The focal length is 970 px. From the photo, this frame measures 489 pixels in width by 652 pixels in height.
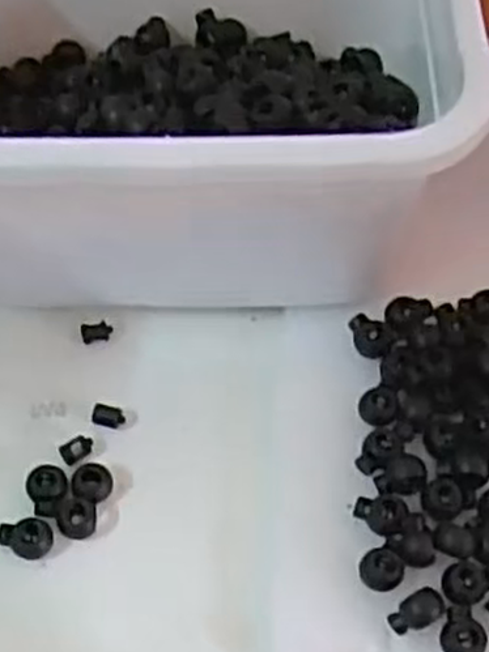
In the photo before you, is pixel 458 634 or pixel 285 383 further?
pixel 285 383

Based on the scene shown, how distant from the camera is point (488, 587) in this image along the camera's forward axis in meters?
0.384

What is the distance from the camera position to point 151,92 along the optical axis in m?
0.456

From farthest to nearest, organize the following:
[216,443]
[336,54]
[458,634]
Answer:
[336,54]
[216,443]
[458,634]

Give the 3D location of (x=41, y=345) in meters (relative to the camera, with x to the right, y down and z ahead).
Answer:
(-0.096, 0.009, 0.455)

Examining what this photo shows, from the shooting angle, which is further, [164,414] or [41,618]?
[164,414]

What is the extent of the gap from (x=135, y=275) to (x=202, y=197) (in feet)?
0.172

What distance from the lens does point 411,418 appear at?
0.425 meters

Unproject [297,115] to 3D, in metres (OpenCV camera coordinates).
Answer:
(0.022, -0.086, 0.419)

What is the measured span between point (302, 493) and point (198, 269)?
117mm

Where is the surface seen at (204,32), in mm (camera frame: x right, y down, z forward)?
(-20, -145, 508)

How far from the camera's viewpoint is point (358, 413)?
16.92 inches

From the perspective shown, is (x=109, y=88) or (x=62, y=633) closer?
(x=62, y=633)

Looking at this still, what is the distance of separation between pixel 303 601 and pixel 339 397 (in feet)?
0.313

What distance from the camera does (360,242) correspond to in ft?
1.442

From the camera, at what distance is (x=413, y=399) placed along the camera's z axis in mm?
429

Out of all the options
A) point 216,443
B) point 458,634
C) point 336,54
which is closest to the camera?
point 458,634

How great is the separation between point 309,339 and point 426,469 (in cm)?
8.5

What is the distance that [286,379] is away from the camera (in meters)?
0.443

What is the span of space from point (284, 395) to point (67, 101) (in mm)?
178

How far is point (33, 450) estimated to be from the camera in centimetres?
41.9

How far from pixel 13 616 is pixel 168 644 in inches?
2.51

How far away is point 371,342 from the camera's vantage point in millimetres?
450
